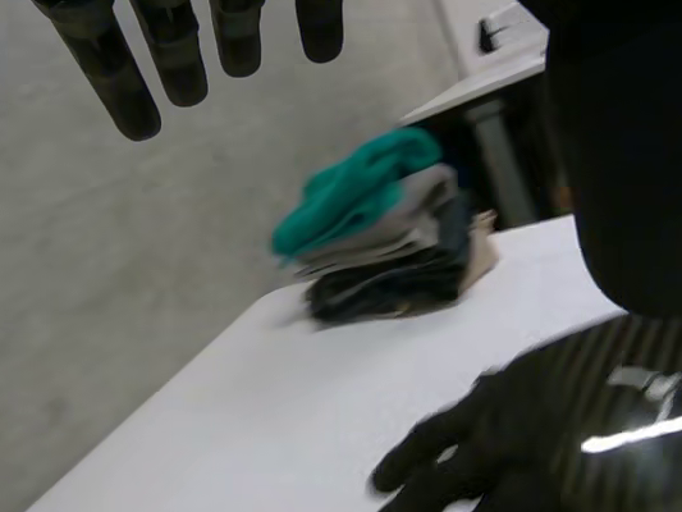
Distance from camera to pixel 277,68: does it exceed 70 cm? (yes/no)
Yes.
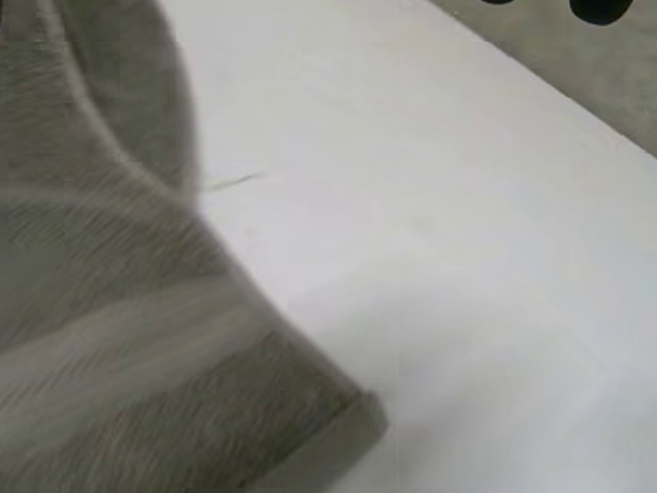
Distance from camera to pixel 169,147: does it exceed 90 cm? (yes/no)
No.
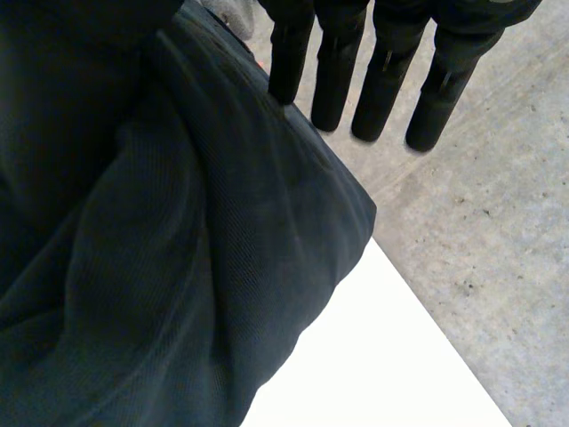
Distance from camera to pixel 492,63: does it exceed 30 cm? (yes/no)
Yes.
